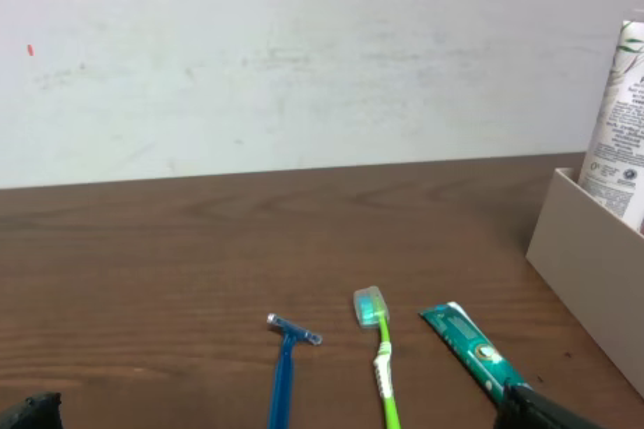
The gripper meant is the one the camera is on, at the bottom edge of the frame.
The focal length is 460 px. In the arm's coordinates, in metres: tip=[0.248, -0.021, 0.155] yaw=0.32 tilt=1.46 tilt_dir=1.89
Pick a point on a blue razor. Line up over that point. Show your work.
Blue razor: pixel (296, 334)
Spot straight below the gripper: below the picture
Error right in the picture ≈ 0.022 m
Error up in the picture ≈ 0.199 m
Picture right, in the arm's axes = (cos(yaw), sin(yaw)) = (cos(0.32), sin(0.32)) = (0.949, 0.315)
Picture up, in the arm's axes = (-sin(yaw), cos(yaw)) = (-0.315, 0.949)
Move = error right * picture right + error up * picture up = 0.022 * (0.949, 0.315) + 0.199 * (-0.315, 0.949) = (-0.042, 0.196) m
New position = tip + move = (0.248, -0.021) + (-0.042, 0.196) = (0.206, 0.175) m
Distance to move = sqrt((-0.042)^2 + 0.196^2) = 0.200 m
Lined up to begin with (within 0.02 m)? 0.200 >= 0.02, so no
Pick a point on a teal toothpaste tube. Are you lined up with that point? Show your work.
Teal toothpaste tube: pixel (492, 371)
Spot straight below the gripper: below the picture
Error right in the picture ≈ 0.147 m
Error up in the picture ≈ 0.147 m
Picture right, in the arm's axes = (cos(yaw), sin(yaw)) = (cos(0.32), sin(0.32)) = (0.949, 0.315)
Picture up, in the arm's axes = (-sin(yaw), cos(yaw)) = (-0.315, 0.949)
Move = error right * picture right + error up * picture up = 0.147 * (0.949, 0.315) + 0.147 * (-0.315, 0.949) = (0.093, 0.186) m
New position = tip + move = (0.248, -0.021) + (0.093, 0.186) = (0.341, 0.165) m
Distance to move = sqrt(0.093^2 + 0.186^2) = 0.208 m
Lined up (within 0.02 m)? 0.208 >= 0.02, so no
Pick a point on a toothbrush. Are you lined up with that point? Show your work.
Toothbrush: pixel (370, 308)
Spot straight below the gripper: below the picture
Error right in the picture ≈ 0.081 m
Error up in the picture ≈ 0.218 m
Picture right, in the arm's axes = (cos(yaw), sin(yaw)) = (cos(0.32), sin(0.32)) = (0.949, 0.315)
Picture up, in the arm's axes = (-sin(yaw), cos(yaw)) = (-0.315, 0.949)
Move = error right * picture right + error up * picture up = 0.081 * (0.949, 0.315) + 0.218 * (-0.315, 0.949) = (0.008, 0.232) m
New position = tip + move = (0.248, -0.021) + (0.008, 0.232) = (0.256, 0.211) m
Distance to move = sqrt(0.008^2 + 0.232^2) = 0.232 m
Lined up (within 0.02 m)? 0.232 >= 0.02, so no
